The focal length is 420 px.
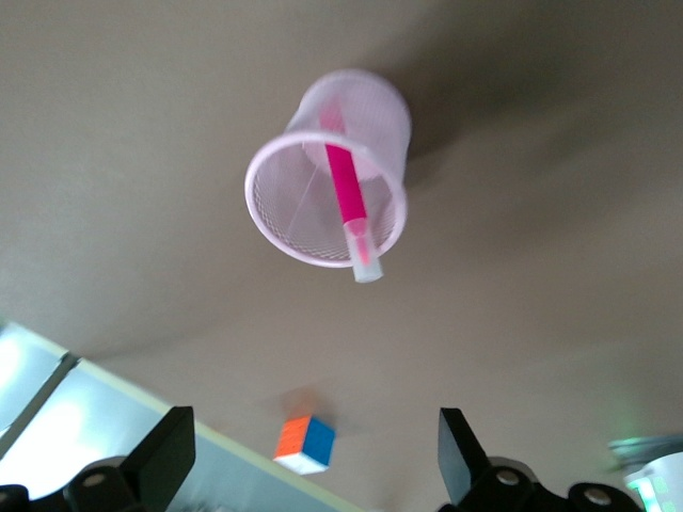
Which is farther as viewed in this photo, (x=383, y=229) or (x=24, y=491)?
(x=383, y=229)

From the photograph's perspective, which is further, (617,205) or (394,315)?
(394,315)

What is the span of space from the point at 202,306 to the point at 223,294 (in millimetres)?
46

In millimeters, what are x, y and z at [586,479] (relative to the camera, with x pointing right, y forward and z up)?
(385, 653, -349)

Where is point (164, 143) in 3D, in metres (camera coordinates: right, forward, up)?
(-0.141, 0.323, 0.092)

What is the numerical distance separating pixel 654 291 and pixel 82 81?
478 mm

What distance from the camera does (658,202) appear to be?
0.932 feet

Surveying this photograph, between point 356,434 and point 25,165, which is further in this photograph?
point 356,434

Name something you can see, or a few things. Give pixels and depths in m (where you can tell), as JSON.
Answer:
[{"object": "pale pink ribbed cup", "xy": [326, 171]}, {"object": "magenta-pink marker", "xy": [347, 203], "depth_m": 0.243}]

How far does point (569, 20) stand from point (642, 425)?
1.623 ft

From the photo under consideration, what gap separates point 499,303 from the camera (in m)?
0.388

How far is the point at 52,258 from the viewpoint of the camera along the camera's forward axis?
473 mm

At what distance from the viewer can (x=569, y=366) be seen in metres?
0.438

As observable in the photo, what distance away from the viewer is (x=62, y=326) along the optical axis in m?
0.591

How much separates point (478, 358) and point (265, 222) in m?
0.320

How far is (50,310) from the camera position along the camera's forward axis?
1.846 ft

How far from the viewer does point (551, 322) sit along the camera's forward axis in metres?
0.395

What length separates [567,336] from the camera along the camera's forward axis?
0.405m
